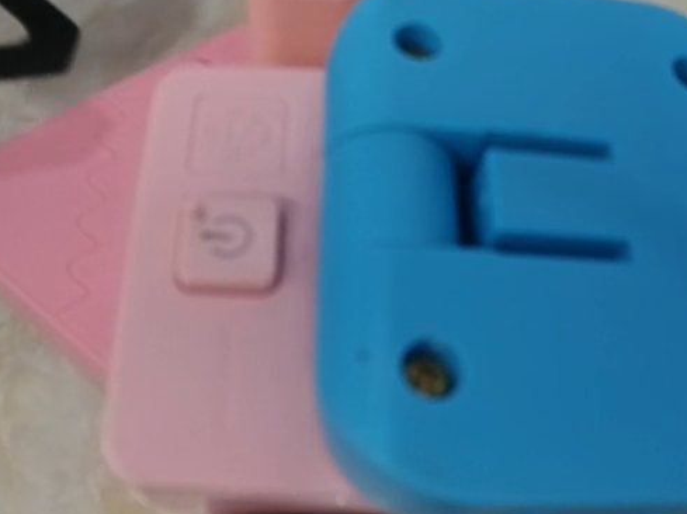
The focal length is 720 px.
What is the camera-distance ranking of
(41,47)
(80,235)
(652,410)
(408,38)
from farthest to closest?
(41,47) > (80,235) > (408,38) > (652,410)

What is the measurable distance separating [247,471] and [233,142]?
4.1 centimetres

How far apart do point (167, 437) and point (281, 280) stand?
0.022 metres

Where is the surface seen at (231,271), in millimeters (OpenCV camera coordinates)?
(-13, 2, 81)

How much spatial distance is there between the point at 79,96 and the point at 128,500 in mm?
153

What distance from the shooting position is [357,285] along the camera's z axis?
0.225ft

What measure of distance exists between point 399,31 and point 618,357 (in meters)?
0.044

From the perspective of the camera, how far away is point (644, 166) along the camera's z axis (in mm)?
75

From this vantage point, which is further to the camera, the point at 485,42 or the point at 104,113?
the point at 104,113

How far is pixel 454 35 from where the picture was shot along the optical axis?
0.082 m

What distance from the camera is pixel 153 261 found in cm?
8.3

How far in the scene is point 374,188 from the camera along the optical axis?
0.073 metres

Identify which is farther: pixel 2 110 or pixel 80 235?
pixel 2 110

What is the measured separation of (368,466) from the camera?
62mm

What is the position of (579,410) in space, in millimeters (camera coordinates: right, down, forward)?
(21, 14, 63)

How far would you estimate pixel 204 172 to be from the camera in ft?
0.290

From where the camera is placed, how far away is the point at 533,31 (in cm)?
8.4

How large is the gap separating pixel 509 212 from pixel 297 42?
8.4cm

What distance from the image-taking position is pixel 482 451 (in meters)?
0.061

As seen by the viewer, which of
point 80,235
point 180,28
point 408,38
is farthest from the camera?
point 180,28

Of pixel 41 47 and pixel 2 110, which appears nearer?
pixel 41 47

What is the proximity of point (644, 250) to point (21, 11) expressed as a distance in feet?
0.610

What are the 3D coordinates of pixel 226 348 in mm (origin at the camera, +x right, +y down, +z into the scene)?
(-13, 10, 79)
